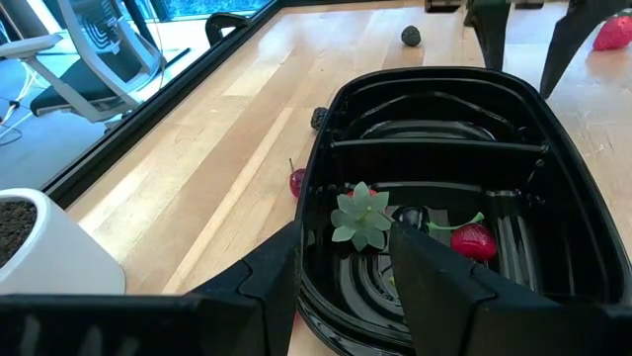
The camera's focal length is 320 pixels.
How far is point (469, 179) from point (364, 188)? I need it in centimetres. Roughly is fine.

about 8 cm

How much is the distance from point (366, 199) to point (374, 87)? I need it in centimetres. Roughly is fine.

about 12 cm

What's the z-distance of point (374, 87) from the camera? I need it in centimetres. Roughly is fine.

about 28 cm

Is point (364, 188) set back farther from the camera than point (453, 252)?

yes

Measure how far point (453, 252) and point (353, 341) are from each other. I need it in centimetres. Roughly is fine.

about 7 cm

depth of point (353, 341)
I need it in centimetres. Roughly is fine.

about 13 cm

